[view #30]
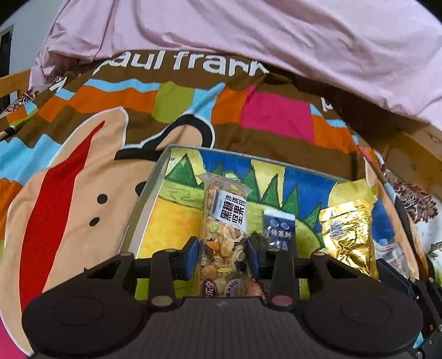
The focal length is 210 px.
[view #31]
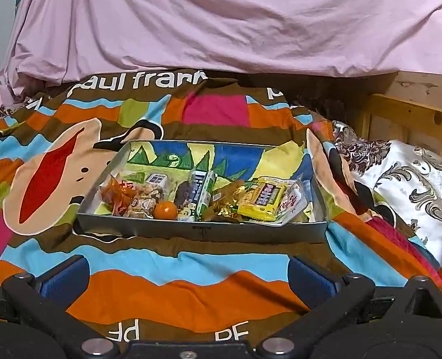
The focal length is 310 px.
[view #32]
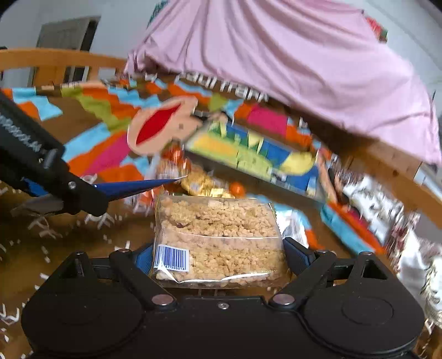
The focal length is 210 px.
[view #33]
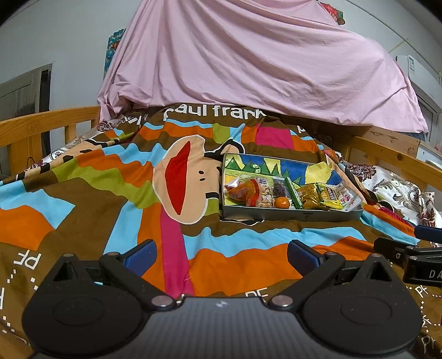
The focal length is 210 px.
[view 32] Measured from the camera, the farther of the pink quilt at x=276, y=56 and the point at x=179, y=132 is the pink quilt at x=276, y=56.
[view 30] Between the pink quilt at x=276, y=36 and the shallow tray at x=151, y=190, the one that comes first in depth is the shallow tray.
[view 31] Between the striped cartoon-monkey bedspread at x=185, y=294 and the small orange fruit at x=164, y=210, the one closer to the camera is the striped cartoon-monkey bedspread.
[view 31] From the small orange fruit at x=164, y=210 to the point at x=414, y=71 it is 64 cm.
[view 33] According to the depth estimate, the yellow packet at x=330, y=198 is 42 cm from the camera.
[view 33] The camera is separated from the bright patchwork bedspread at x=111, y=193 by 32 cm.
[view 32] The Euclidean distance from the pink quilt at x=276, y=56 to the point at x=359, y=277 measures 90 cm.
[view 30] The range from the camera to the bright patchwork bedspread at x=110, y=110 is 26 cm.
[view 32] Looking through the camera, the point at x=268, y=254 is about 12 cm away.
